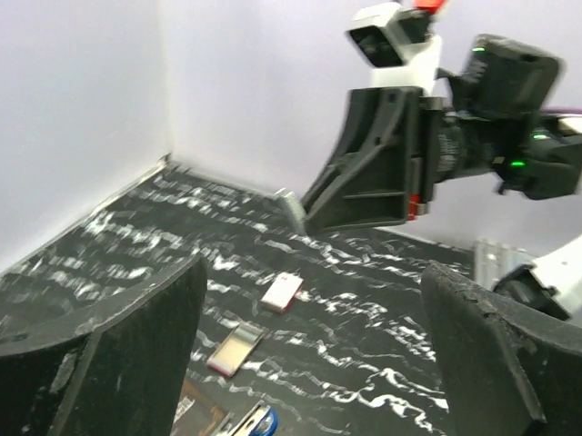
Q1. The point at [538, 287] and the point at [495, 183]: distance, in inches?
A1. 12.3 in

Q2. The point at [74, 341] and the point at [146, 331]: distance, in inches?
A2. 0.9 in

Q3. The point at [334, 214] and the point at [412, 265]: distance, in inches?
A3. 19.5 in

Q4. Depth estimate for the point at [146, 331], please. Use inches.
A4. 3.8 in

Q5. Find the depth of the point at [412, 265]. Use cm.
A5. 72.3 cm

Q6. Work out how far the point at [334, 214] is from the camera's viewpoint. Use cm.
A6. 27.8 cm

